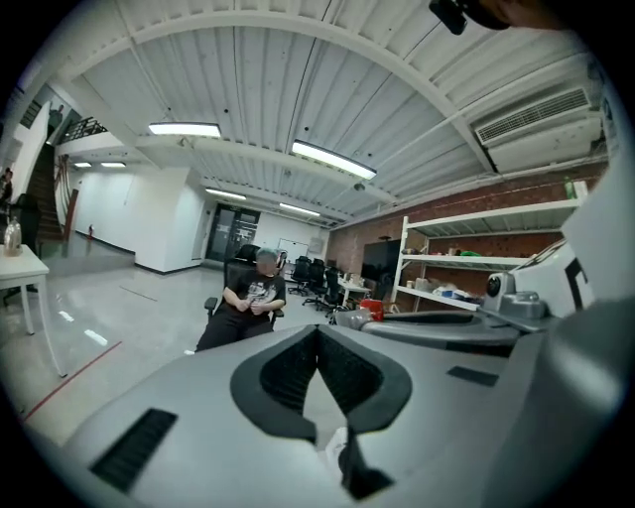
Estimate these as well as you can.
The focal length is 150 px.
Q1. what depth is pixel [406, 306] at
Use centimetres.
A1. 219.4 cm

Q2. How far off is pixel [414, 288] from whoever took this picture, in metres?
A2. 1.670 m

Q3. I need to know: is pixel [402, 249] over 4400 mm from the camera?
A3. no

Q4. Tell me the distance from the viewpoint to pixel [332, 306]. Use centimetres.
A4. 339.8 cm

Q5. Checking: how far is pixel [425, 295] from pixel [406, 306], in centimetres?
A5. 94.5 cm

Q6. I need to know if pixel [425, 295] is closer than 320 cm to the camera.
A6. yes

